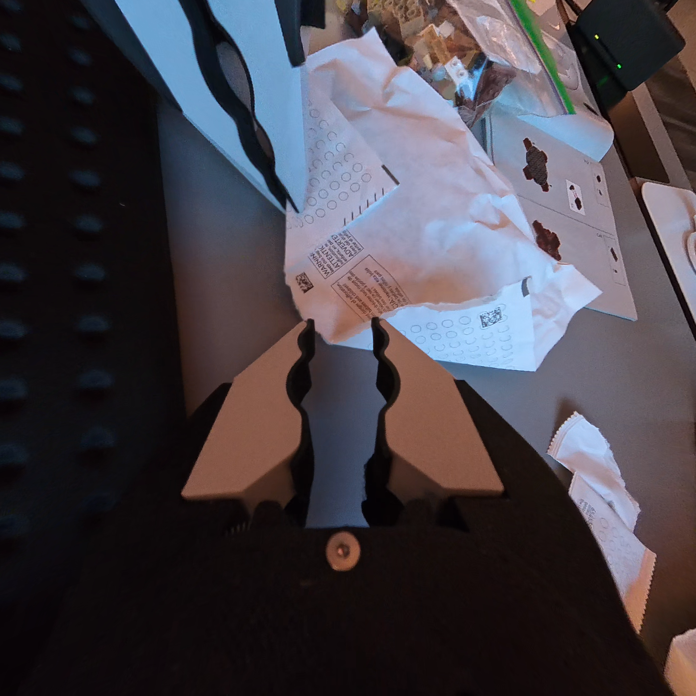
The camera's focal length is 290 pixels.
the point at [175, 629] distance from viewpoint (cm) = 4.2
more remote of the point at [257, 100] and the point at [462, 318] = point at [462, 318]
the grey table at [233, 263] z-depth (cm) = 15.8
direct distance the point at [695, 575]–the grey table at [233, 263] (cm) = 41.2
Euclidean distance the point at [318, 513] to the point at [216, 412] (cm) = 9.0
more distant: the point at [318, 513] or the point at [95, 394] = point at [318, 513]
